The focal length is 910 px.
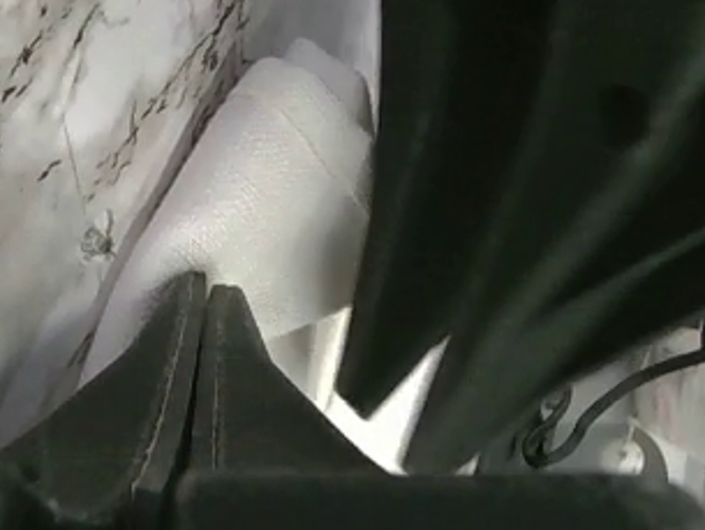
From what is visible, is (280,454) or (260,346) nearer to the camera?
(280,454)

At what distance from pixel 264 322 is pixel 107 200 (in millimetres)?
44

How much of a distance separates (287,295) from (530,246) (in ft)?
0.16

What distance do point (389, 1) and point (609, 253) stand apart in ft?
0.18

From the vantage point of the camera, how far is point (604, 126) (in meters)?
0.12

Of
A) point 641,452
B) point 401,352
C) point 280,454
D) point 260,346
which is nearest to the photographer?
point 280,454

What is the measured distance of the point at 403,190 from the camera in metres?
0.16

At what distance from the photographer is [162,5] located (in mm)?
139

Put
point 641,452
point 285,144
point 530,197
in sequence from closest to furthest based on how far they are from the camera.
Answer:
point 530,197 → point 285,144 → point 641,452

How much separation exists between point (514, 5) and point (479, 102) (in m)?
0.02

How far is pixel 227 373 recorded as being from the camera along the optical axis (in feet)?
0.33

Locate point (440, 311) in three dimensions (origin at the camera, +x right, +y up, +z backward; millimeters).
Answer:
(17, -9, -184)

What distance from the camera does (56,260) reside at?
0.13 m

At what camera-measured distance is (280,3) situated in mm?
174

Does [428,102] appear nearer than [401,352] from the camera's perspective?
Yes

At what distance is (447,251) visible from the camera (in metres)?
0.17

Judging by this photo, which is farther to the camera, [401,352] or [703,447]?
[703,447]

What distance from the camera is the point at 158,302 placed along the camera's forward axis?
0.461 ft

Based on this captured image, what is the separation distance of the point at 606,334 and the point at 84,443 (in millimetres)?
112

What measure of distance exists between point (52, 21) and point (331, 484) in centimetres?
9.9

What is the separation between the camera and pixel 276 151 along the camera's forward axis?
157mm

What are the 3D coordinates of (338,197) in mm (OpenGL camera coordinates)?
(-3, 13, -171)

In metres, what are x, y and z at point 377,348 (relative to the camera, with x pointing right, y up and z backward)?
(0.004, -0.016, -0.176)
